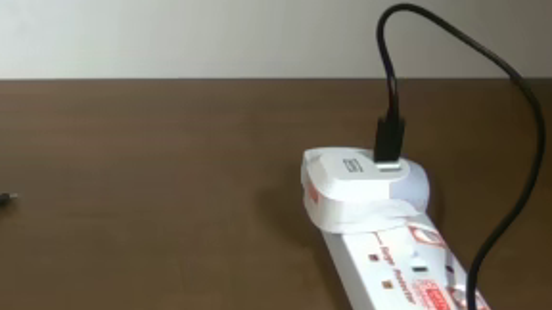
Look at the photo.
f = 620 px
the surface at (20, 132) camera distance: 49.2 centimetres
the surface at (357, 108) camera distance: 59.5 centimetres
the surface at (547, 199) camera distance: 48.9 centimetres
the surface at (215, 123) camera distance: 54.1 centimetres
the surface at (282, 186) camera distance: 46.4 centimetres
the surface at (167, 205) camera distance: 42.8 centimetres
